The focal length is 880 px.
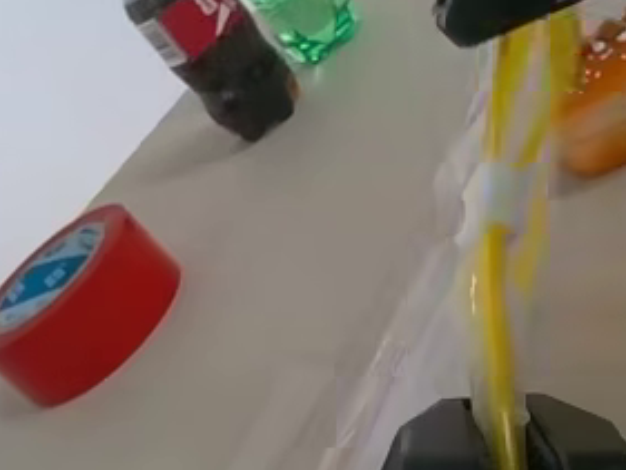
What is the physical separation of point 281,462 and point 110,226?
230mm

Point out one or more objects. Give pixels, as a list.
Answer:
- clear plastic bag (433, 286)

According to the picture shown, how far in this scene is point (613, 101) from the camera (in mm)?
303

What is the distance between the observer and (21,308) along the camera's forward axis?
489 millimetres

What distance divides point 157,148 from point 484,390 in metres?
0.682

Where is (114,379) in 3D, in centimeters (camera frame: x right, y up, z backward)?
(-10.3, -7.7, -47.1)

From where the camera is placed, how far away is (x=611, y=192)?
0.986 feet

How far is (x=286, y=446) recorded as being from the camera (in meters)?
0.317

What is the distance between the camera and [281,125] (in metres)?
0.597

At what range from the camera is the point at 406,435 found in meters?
0.081

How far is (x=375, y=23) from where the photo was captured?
0.632m

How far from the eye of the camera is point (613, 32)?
317 millimetres

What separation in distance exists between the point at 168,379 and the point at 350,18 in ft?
1.065

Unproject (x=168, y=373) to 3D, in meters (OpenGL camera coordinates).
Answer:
(-0.070, -0.068, -0.434)
